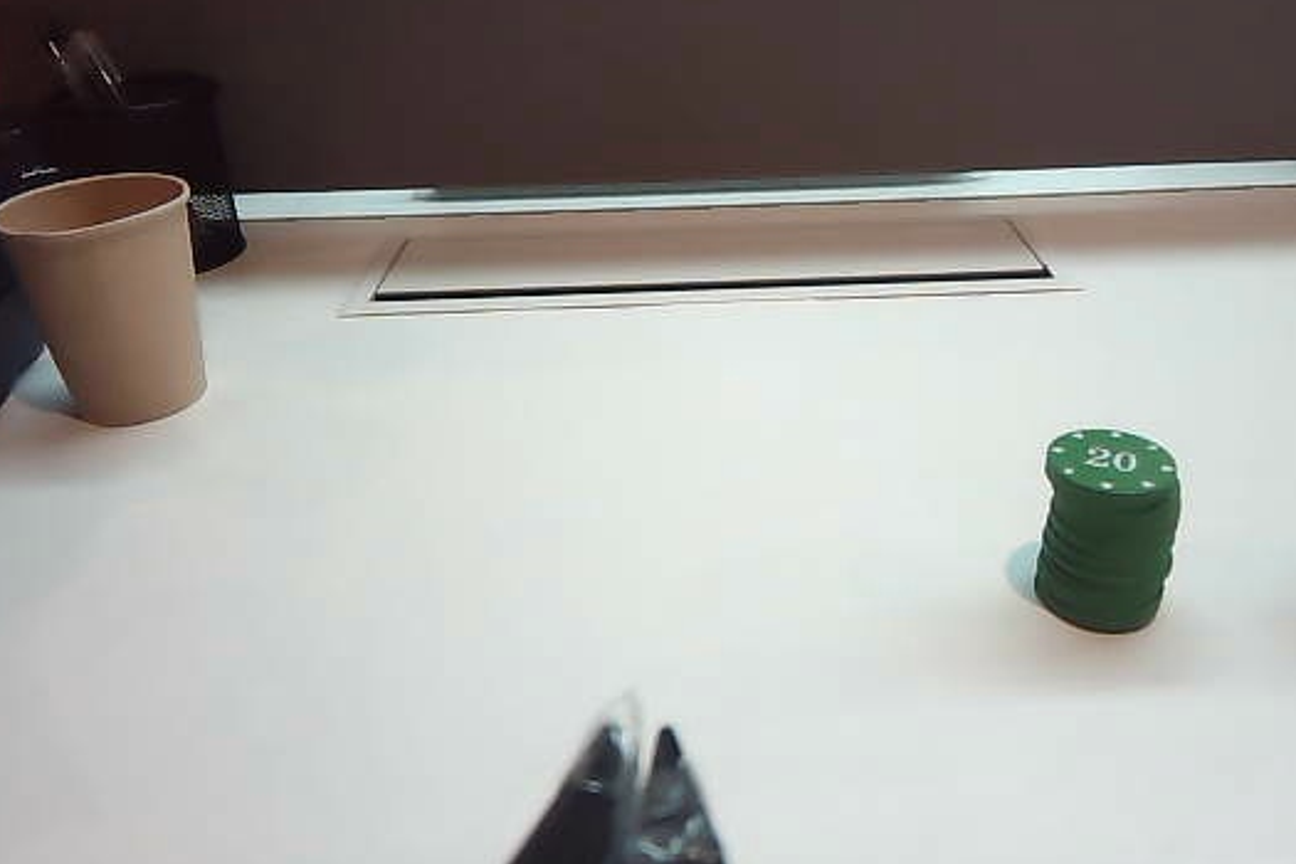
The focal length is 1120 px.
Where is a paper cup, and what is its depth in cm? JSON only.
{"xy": [97, 245], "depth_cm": 43.2}
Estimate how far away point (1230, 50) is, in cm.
68.7
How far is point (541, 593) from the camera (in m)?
0.369
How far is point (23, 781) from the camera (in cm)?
29.9
